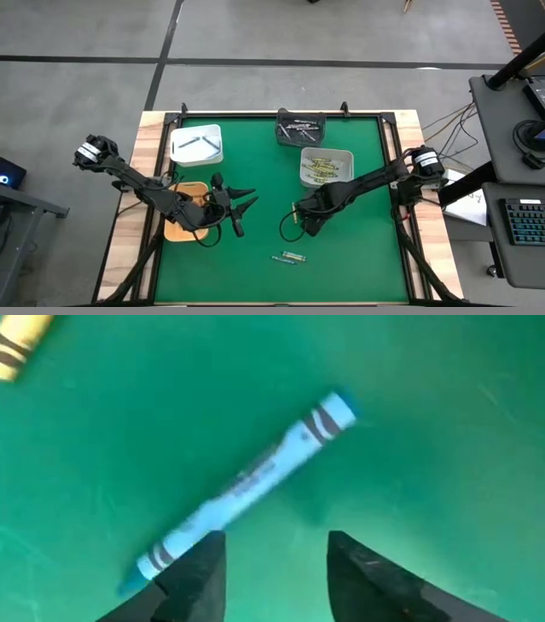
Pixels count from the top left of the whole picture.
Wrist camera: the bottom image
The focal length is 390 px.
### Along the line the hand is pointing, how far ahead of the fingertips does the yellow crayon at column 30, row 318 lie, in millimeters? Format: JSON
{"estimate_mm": 11}

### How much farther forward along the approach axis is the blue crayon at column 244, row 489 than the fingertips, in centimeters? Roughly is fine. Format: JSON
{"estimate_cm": 1}

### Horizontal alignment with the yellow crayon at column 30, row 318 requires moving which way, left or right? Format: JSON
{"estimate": "left"}

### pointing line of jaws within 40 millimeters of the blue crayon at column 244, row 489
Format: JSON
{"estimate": true}

